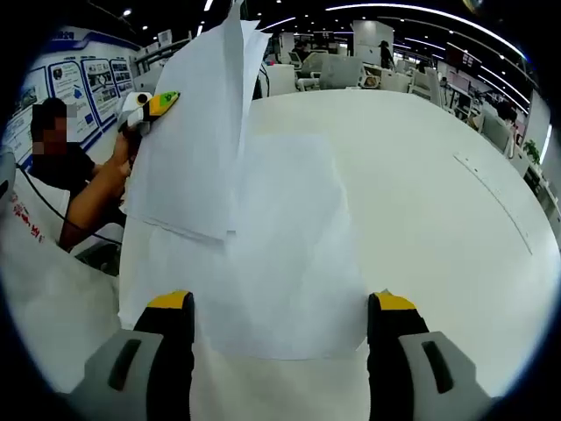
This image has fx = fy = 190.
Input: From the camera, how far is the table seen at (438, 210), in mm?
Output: 158 millimetres
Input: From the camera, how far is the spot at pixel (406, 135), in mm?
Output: 278 millimetres
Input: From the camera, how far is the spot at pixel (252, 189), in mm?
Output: 198 millimetres
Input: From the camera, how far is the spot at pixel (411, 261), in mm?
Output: 127 millimetres
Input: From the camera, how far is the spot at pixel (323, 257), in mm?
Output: 140 millimetres
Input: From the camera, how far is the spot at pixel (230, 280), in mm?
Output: 133 millimetres
